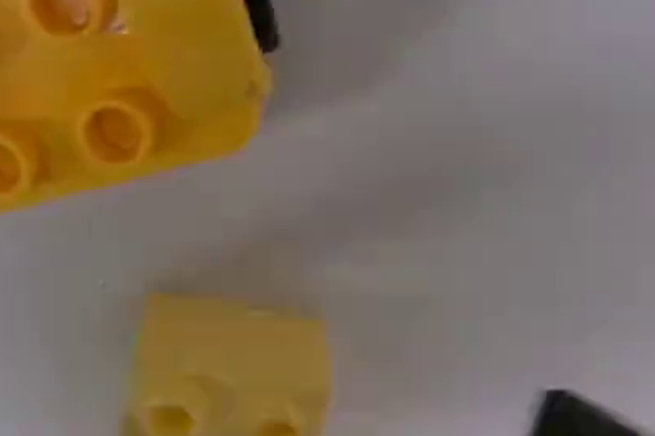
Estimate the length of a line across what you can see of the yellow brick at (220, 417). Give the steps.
Real span ~ 3.1 cm
Edges: (127, 401), (320, 435)
Span in pixels = sqrt((320 - 127)**2 + (435 - 401)**2) = 196 px
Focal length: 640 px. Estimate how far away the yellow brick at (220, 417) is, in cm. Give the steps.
Distance from the camera = focal length * real span / span in pixels = 640 * 3.1 / 196 = 10.1 cm
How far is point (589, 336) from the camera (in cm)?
11.7
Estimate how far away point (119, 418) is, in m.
0.129
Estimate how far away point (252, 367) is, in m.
0.099
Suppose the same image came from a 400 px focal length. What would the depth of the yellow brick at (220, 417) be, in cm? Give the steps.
Distance from the camera = focal length * real span / span in pixels = 400 * 3.1 / 196 = 6.3 cm
